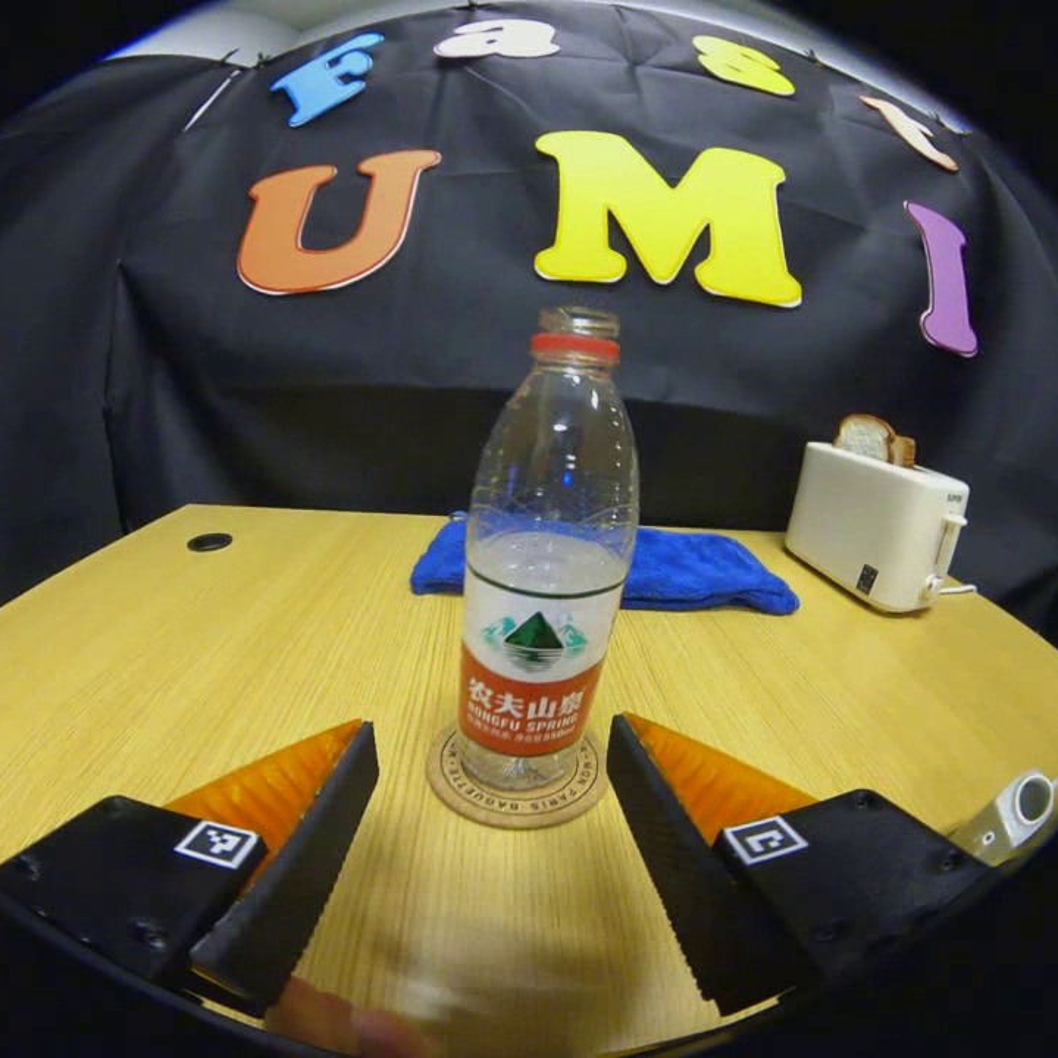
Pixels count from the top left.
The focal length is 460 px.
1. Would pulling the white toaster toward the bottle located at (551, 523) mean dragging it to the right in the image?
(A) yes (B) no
(B) no
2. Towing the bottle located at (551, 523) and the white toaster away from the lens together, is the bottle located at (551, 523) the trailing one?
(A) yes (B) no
(A) yes
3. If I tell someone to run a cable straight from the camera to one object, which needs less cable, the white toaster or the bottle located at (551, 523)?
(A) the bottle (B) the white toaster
(A) the bottle
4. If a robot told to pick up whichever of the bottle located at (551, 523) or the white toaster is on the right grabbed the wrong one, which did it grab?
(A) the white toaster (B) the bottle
(B) the bottle
